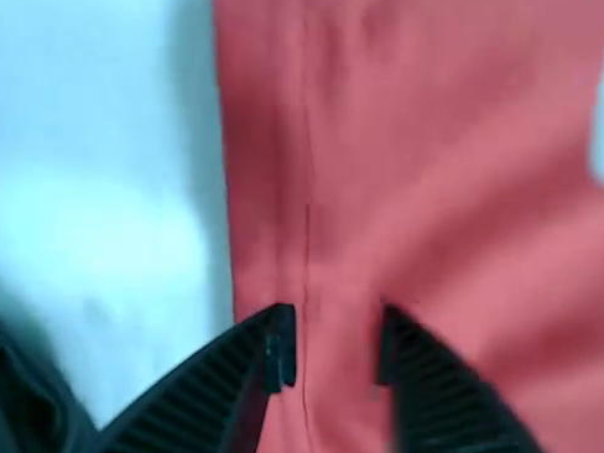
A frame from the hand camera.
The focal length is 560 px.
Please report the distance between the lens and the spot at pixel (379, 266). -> ~14 cm.
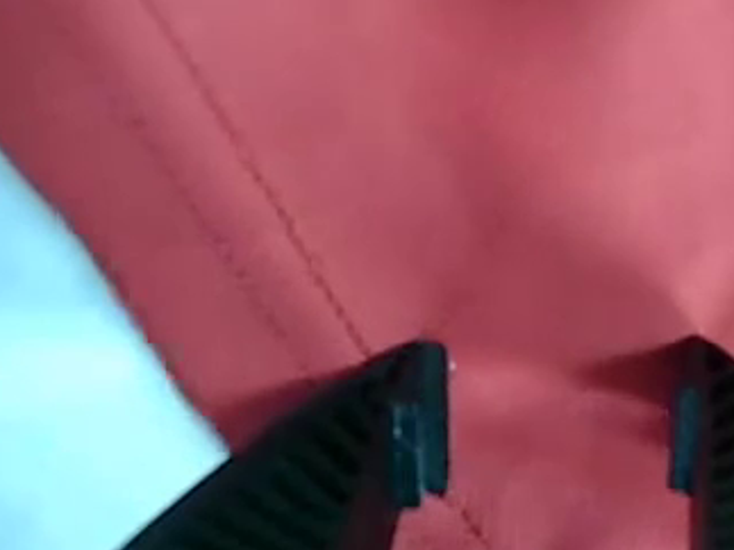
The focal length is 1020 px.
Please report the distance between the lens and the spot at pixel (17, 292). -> ~12 cm.
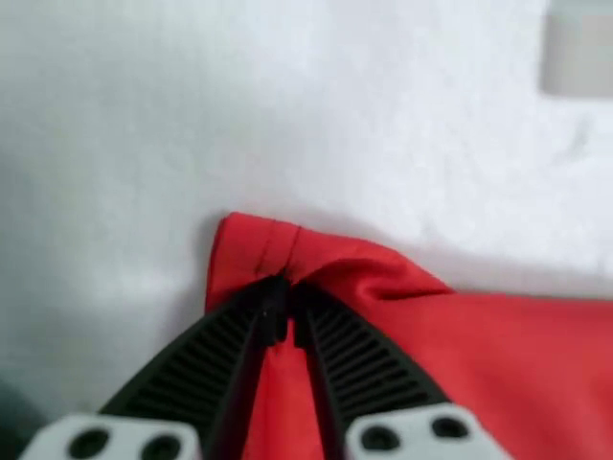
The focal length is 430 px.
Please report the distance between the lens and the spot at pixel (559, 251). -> ~16 cm.
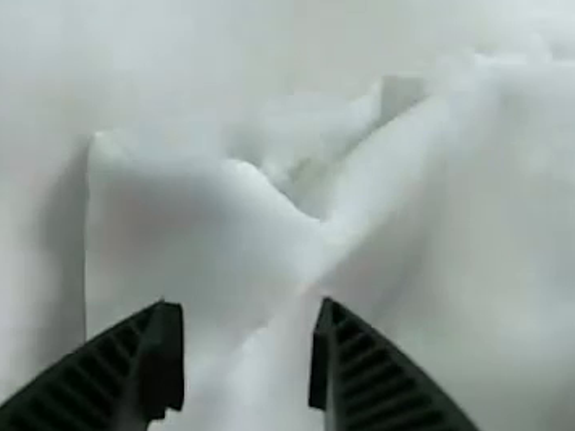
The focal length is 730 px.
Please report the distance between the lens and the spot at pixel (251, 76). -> ~18 cm.
